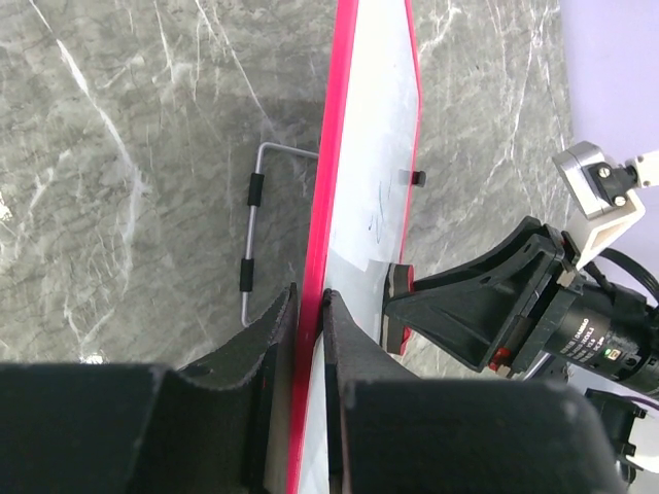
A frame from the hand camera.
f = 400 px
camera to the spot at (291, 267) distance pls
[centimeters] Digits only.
35.5
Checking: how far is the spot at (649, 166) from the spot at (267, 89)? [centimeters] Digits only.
26.3
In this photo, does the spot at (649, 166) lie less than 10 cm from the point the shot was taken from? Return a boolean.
False
